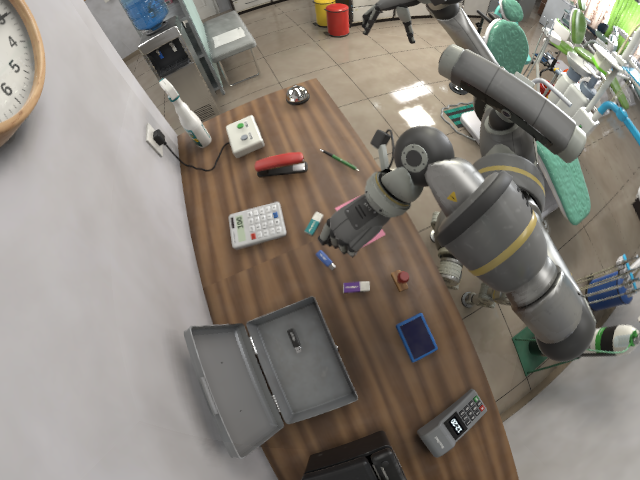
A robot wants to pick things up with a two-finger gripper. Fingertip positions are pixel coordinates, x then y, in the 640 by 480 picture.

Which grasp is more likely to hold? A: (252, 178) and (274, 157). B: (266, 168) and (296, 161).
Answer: A

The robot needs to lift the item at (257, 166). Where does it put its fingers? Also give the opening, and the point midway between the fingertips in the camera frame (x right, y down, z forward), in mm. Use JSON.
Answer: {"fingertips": [[277, 154], [277, 177]], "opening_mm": 81, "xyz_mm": [-119, -210, 724]}

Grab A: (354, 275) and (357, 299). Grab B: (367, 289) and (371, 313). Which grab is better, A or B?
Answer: A

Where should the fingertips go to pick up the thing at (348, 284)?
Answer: [[355, 277], [357, 297]]

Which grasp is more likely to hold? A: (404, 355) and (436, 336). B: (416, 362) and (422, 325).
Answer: A

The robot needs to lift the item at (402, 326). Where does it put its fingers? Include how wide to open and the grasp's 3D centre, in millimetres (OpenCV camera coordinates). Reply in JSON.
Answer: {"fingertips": [[399, 344], [429, 321]], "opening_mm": 90, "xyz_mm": [220, 215, 566]}

